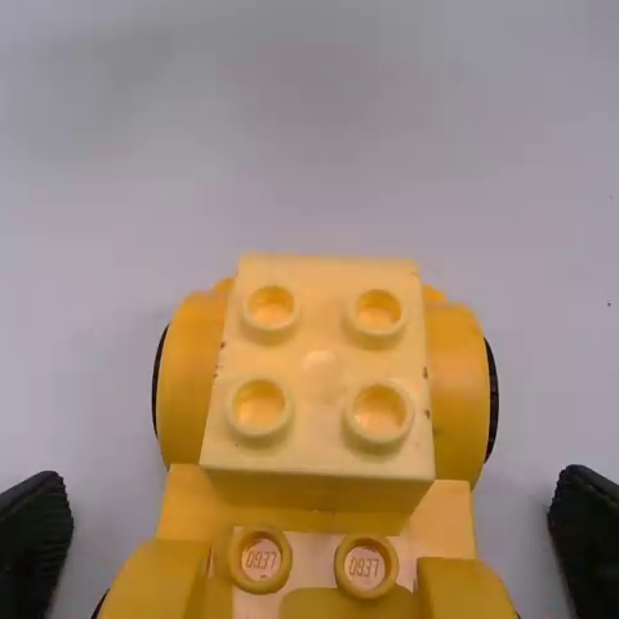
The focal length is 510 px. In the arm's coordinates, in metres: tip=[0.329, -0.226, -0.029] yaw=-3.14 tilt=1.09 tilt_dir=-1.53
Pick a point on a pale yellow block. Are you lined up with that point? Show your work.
Pale yellow block: pixel (317, 368)
Where the gripper would land if it went straight down: (311, 497)
Offset right in the image ≈ 0.003 m
Offset up in the image ≈ 0.010 m
Image right, in the arm's axes = (cos(yaw), sin(yaw)) = (cos(-3.14), sin(-3.14)) = (-1.000, -0.002)
Image up, in the arm's axes = (-sin(yaw), cos(yaw)) = (0.002, -1.000)
Move = offset right × image right + offset up × image up = 0.003 × (-1.000, -0.002) + 0.010 × (0.002, -1.000) = (-0.003, -0.010) m
Goal = tip + move = (0.329, -0.226) + (-0.003, -0.010) = (0.326, -0.236) m
Distance to move = √((-0.003)² + (-0.010)²) = 0.010 m
Lined up (within 0.02 m)? 0.010 < 0.02, so yes
